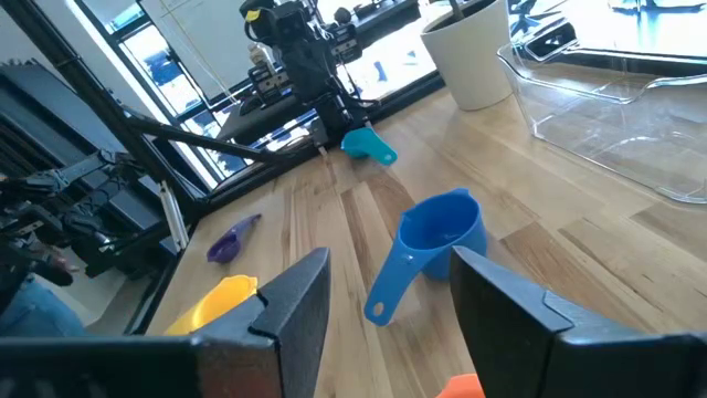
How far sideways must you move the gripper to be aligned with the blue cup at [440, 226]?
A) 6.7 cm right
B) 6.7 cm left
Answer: A)
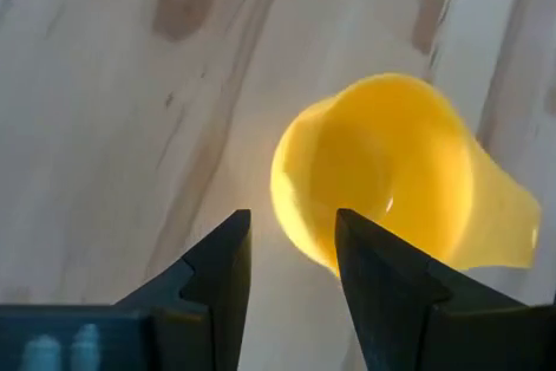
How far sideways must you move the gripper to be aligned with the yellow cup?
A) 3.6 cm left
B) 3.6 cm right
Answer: B)
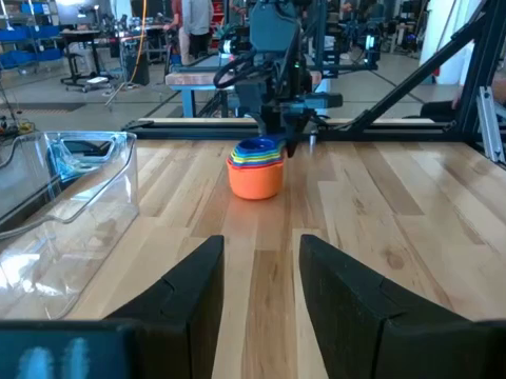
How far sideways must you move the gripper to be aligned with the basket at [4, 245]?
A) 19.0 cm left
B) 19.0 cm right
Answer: A)
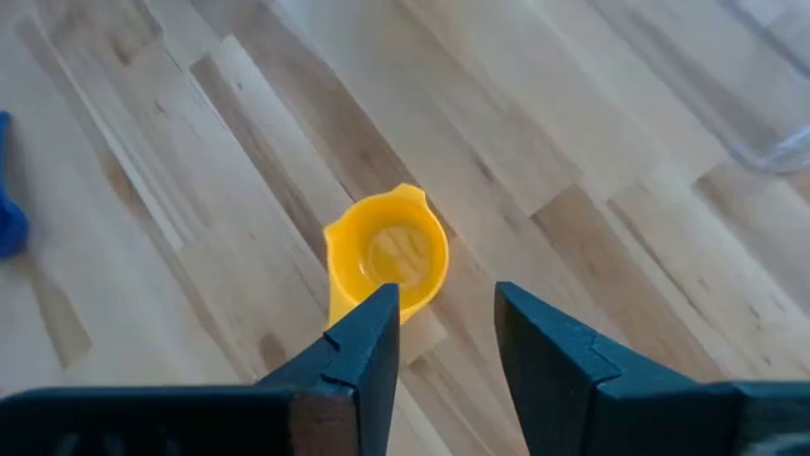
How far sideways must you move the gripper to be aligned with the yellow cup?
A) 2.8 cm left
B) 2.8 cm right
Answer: A)
